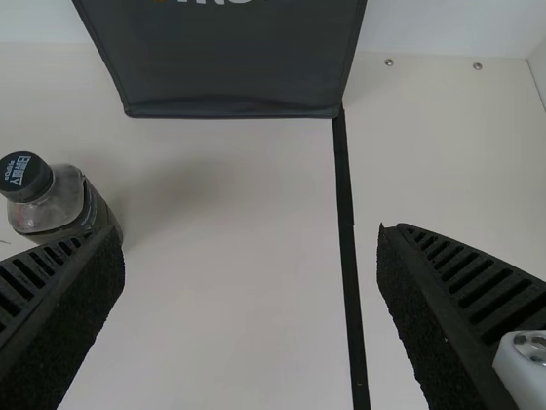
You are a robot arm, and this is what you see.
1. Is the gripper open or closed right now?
The gripper is open, with a wide gap between its two fingers.
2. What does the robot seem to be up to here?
Possibly reaching for a bottle
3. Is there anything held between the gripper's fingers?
Nothing, the space between them is empty
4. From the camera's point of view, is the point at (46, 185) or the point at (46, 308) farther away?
point at (46, 185)
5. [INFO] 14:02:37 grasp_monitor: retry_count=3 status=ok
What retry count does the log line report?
The log line reports a retry count of 3.
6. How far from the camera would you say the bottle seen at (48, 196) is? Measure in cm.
32.4
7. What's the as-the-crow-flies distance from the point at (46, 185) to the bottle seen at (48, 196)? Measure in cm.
1.3
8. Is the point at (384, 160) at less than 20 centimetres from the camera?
no
